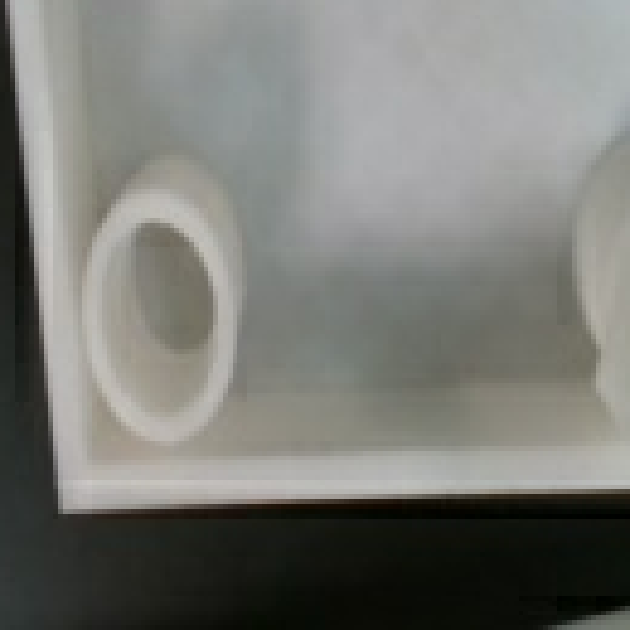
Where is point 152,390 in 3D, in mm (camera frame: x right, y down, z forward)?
(-38, 10, 179)

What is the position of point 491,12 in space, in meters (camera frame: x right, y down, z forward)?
(0.043, -0.041, 0.188)

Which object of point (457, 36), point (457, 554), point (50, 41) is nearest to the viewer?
point (50, 41)

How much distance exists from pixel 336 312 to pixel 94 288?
6.2 centimetres

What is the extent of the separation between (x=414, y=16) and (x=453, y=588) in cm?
8.9

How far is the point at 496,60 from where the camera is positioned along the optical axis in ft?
0.622

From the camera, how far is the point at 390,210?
0.195 metres

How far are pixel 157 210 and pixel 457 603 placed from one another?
0.344 feet

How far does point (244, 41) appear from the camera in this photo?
18.9cm

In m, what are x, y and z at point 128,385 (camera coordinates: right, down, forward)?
(-0.042, 0.009, 0.174)

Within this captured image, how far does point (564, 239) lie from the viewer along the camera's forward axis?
0.196 metres

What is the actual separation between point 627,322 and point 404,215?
57 millimetres

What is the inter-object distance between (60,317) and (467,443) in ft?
0.311

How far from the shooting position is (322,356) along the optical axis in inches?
7.93

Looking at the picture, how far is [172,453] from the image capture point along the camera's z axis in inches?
6.98

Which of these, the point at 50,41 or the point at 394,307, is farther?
the point at 394,307

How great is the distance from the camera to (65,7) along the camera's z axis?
0.585 ft

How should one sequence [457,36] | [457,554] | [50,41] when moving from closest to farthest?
[50,41], [457,36], [457,554]

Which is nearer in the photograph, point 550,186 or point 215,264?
point 215,264

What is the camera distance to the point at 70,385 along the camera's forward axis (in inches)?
6.78

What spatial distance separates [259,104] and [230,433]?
0.152 feet

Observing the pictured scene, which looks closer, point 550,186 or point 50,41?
point 50,41

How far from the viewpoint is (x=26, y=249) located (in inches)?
7.79
